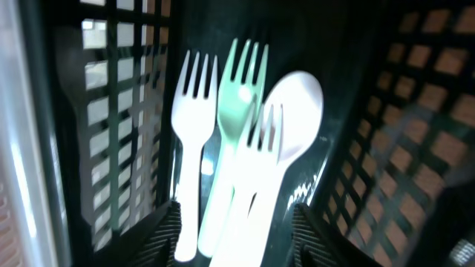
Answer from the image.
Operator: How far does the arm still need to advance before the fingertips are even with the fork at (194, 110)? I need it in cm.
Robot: 6.1 cm.
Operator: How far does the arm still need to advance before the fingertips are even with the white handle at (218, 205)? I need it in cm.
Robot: 5.5 cm.
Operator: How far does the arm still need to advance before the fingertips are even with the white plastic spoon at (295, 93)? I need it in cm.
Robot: 5.2 cm.
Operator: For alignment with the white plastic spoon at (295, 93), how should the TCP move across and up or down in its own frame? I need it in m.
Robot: Right: 0.031 m, then up: 0.037 m.
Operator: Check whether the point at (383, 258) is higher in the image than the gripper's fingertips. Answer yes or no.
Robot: No.
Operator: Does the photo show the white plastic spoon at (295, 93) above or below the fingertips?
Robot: Above.
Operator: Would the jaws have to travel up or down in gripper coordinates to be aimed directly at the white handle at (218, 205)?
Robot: Down.
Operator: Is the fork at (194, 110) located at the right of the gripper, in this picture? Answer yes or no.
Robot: No.
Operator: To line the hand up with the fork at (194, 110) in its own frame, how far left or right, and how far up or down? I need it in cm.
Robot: Left: 2.4 cm, then up: 2.5 cm.
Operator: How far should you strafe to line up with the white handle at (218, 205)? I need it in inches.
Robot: Left: 0.5 in.
